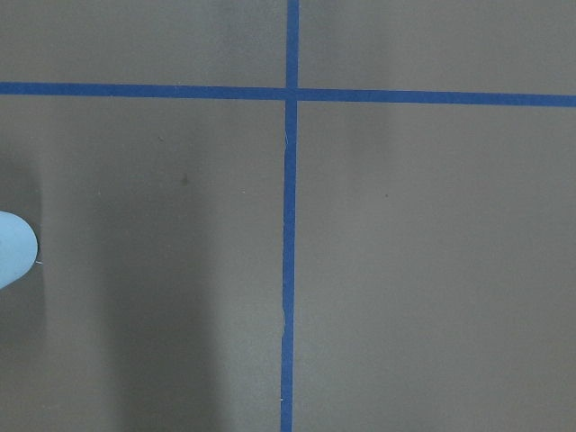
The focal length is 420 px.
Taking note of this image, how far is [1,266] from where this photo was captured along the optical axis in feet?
0.933

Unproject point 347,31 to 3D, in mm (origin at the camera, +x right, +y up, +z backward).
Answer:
(51, 155, -351)

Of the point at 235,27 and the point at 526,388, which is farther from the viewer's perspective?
the point at 526,388

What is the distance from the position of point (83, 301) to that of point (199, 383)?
0.122 meters

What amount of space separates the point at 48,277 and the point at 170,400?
14.8 cm

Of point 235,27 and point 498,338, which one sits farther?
point 498,338

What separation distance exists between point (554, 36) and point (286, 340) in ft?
1.165

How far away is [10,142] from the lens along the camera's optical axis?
0.342m

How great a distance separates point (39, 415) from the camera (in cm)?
35.5

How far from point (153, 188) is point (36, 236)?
10.5 centimetres

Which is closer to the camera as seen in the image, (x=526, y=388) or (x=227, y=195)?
(x=227, y=195)

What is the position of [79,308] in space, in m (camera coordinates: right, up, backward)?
(-0.177, -0.080, -0.352)

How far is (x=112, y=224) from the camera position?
350mm

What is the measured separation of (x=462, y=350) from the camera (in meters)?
0.373

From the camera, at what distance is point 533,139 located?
0.365 metres

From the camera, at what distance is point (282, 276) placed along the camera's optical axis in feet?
1.182

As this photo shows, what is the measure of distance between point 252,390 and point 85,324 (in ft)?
0.504

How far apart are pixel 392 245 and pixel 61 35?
1.077ft

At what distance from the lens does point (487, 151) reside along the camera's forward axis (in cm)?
36.4

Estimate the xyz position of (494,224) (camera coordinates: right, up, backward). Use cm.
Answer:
(18.3, -0.9, -36.8)

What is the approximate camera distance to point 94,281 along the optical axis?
0.352 meters
